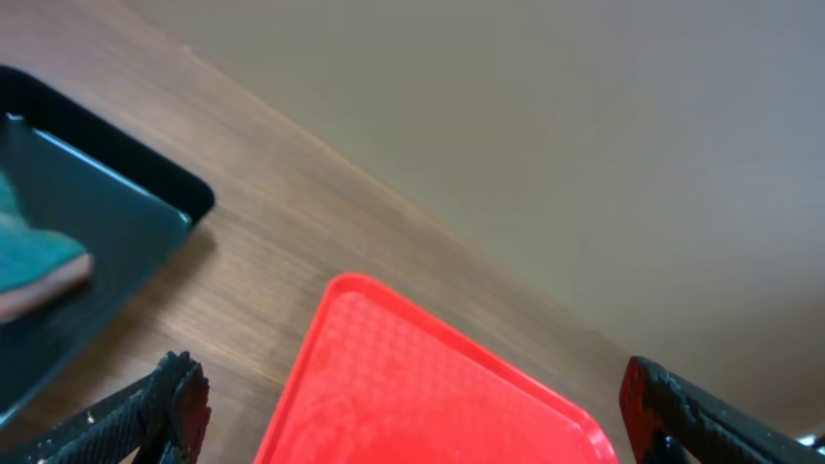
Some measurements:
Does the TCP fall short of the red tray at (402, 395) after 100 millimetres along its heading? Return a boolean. true
